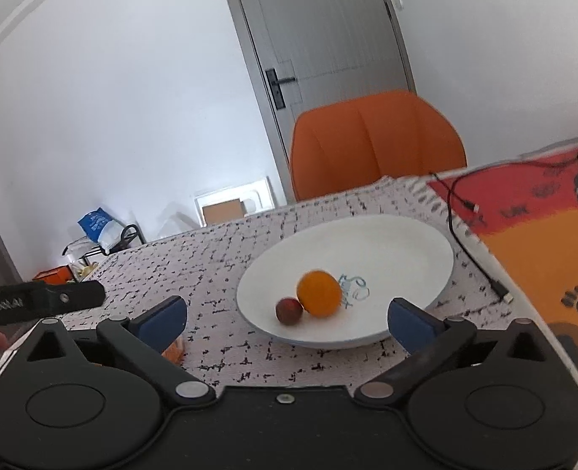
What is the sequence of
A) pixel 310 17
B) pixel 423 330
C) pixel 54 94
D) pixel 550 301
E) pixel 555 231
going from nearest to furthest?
pixel 423 330
pixel 550 301
pixel 555 231
pixel 310 17
pixel 54 94

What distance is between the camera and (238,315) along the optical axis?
321 mm

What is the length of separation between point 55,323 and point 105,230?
2.037 meters

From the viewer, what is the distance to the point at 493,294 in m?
0.230

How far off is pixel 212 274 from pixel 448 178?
43.0 cm

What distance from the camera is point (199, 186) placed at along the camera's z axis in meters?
1.836

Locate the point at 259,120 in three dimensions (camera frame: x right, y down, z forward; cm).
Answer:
(-16.1, -63.6, 167.0)

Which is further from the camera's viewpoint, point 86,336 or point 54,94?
point 54,94

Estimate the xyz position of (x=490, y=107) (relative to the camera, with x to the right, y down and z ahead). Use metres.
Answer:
(0.730, -0.451, 0.898)

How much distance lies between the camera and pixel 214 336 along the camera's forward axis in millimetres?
299

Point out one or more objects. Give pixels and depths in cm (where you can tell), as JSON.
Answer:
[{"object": "orange chair", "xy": [377, 143], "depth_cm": 80.8}, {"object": "small red fruit", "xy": [289, 311], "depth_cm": 26.8}, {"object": "white plate", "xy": [403, 240], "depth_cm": 31.9}, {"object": "cable", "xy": [502, 290]}]

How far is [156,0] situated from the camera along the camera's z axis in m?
1.361

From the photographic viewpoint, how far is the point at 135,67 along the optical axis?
5.048 feet

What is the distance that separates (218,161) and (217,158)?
2.3cm

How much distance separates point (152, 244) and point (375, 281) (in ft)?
1.626

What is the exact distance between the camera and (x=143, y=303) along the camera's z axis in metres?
0.388

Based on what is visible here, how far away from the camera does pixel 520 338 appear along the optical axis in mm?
69
